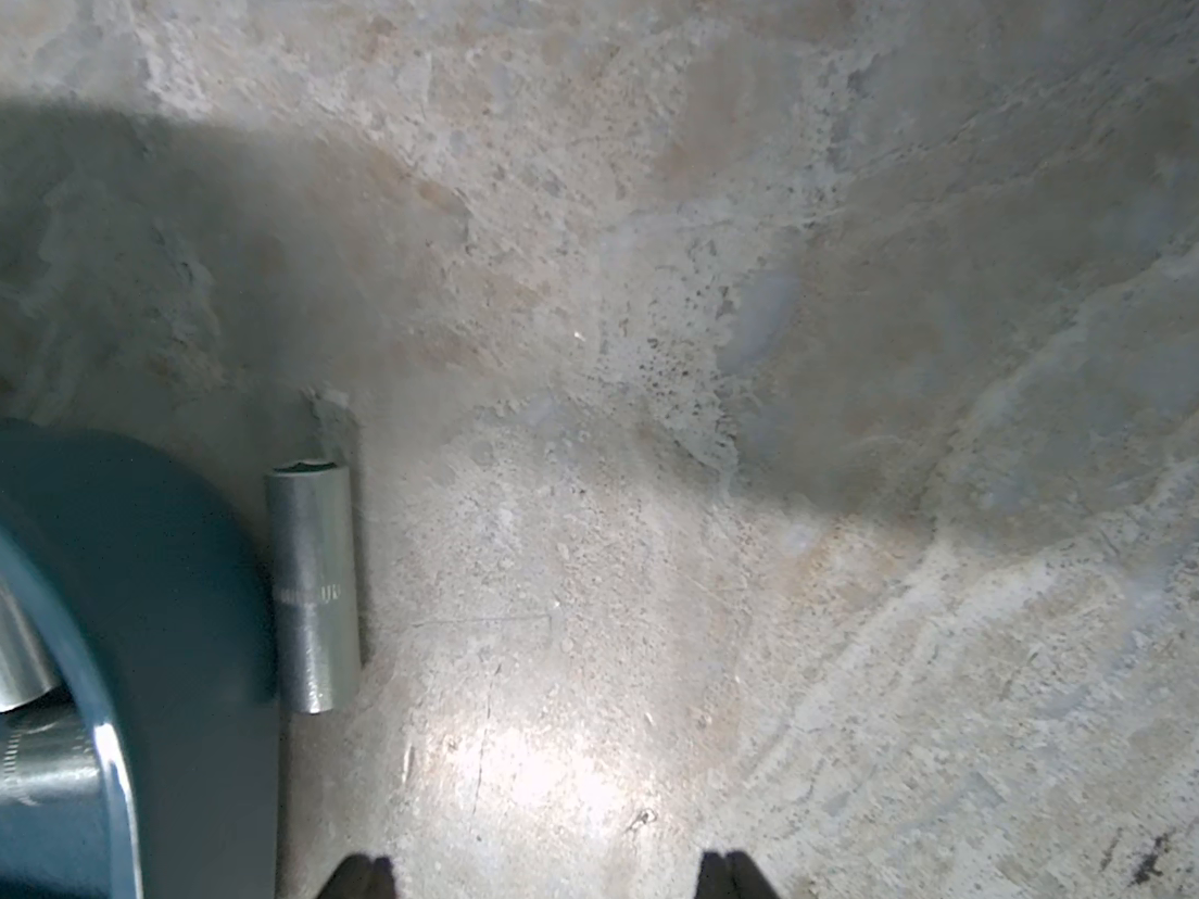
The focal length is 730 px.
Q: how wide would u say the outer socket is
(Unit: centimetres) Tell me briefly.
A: Just about 1.6 centimetres.
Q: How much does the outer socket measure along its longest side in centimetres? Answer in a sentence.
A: My estimate is 4.7 centimetres.
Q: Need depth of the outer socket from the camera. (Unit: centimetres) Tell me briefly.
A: 14.2 centimetres, roughly.
